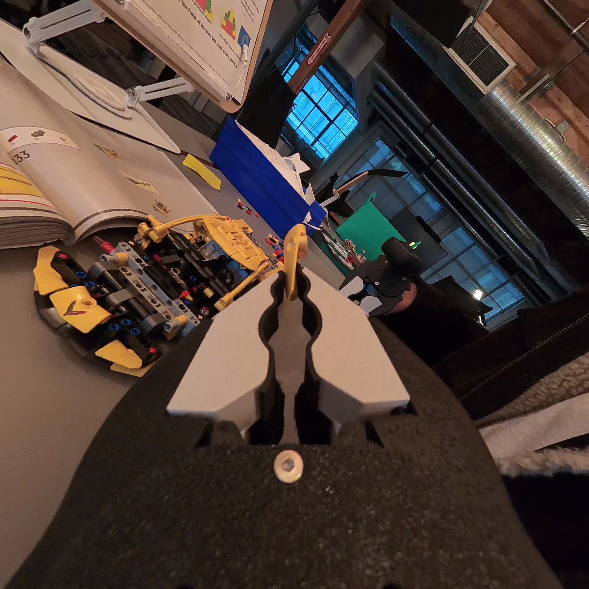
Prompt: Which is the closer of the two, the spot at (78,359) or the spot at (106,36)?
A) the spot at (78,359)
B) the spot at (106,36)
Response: A

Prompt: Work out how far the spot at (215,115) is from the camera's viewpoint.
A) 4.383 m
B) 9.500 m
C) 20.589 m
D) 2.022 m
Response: A

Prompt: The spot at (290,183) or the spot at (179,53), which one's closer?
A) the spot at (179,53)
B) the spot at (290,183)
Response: A

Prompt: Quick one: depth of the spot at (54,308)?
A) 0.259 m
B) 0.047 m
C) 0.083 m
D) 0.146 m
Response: D

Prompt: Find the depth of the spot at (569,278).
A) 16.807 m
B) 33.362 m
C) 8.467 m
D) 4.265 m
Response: D

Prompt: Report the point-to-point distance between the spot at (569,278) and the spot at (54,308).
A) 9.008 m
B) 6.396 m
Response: B

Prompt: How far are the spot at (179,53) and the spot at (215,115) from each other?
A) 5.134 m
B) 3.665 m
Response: A

